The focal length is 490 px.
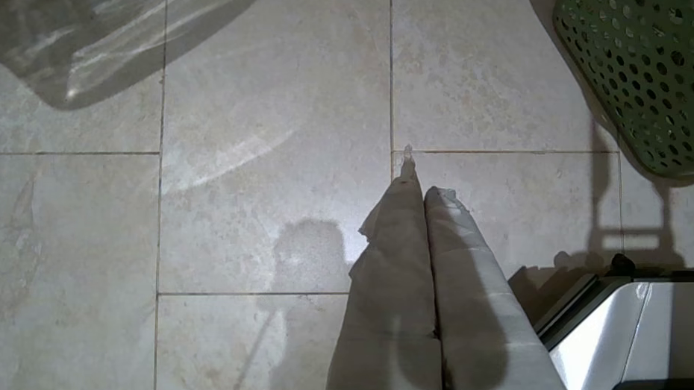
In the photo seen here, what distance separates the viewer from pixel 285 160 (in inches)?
27.64

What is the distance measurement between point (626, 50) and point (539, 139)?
0.17 meters

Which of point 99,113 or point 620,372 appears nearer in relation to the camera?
point 620,372

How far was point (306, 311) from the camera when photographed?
2.208 feet

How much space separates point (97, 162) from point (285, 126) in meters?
0.28

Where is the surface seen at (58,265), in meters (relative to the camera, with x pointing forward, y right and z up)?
(0.699, -0.409, -0.101)

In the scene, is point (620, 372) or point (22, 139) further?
point (22, 139)

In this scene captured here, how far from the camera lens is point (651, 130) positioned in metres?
0.59

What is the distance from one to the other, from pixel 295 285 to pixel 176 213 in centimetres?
19.8

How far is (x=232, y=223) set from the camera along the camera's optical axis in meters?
0.69

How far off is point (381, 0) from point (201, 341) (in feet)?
1.83

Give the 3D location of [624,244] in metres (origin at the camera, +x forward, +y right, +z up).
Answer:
(0.661, 0.396, -0.071)

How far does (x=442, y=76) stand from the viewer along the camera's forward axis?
0.71 meters

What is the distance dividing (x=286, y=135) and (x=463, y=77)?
0.27 meters

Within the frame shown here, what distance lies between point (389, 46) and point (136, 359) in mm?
575

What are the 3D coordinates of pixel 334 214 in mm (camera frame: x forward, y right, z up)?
(689, -18, -27)

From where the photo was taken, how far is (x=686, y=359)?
407 millimetres

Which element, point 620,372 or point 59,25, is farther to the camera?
point 59,25

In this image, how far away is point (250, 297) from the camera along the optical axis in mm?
680

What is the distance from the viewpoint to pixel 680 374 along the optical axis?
406mm

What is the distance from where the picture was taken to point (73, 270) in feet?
2.29
